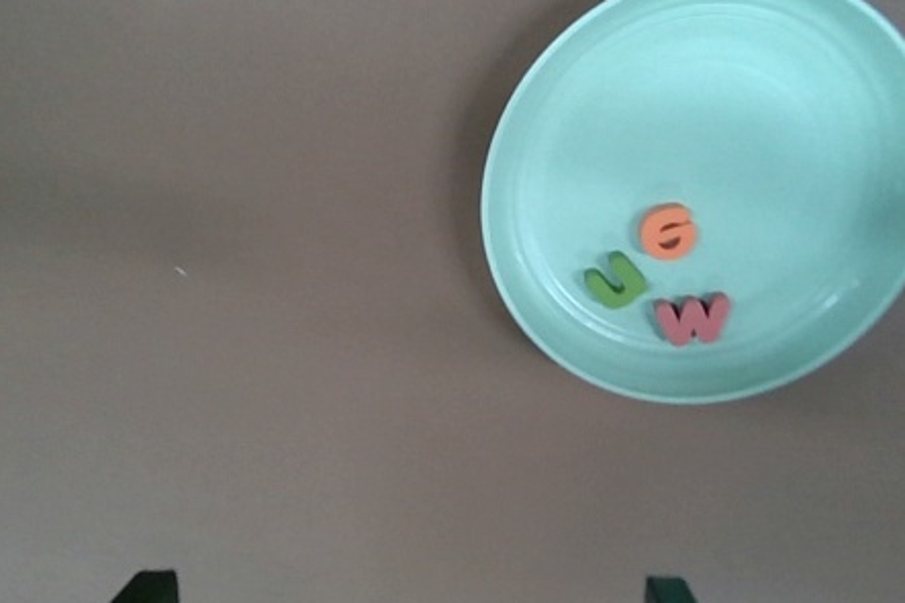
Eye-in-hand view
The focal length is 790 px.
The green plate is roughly 20 cm across.
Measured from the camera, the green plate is 36 cm away.
